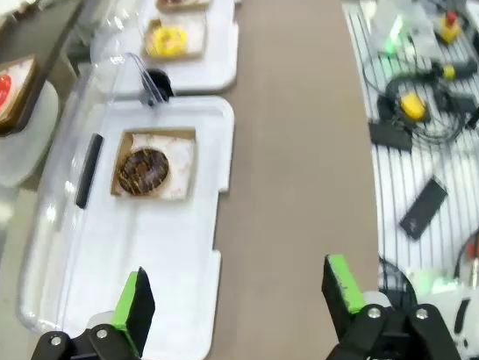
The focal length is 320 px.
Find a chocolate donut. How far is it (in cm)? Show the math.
Position in the image: (142, 170)
Endpoints: (121, 187), (164, 155)
Span in the image = √((164 − 121)² + (187 − 155)²) = 54 px
Physical span ≈ 9.3 cm
Distance = focal length × physical span ÷ span in the image = 320 × 9.3 ÷ 54 = 55.1 cm
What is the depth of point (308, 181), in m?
0.51
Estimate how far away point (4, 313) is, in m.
0.68
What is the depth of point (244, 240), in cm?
49.4
